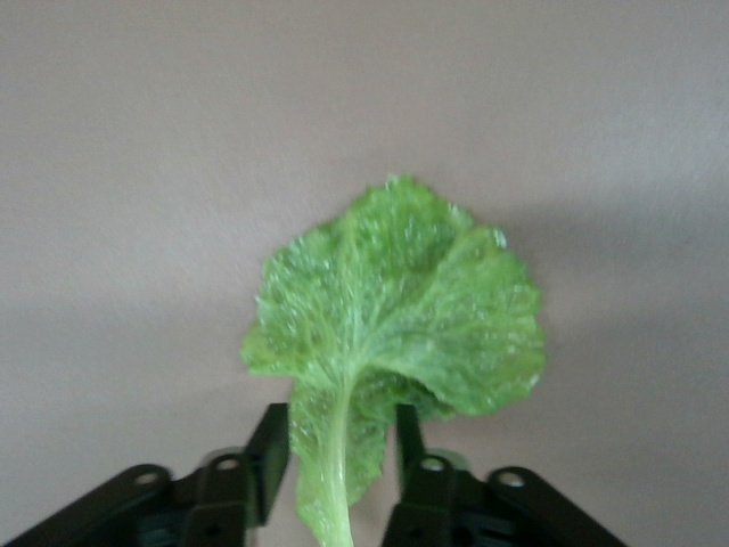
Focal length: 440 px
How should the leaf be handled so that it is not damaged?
It should be gripped gently by its stem to avoid tearing or crushing it.
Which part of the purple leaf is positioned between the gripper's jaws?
The leaf is green, not purple.
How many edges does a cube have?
Twelve edges
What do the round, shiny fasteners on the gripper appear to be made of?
Metal
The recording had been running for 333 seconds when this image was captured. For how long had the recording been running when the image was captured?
333 seconds
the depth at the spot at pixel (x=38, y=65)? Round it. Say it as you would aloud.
Twenty-one centimetres
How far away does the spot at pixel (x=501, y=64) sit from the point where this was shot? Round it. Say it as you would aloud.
Nineteen centimetres
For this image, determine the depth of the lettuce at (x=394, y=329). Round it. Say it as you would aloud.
Nineteen centimetres
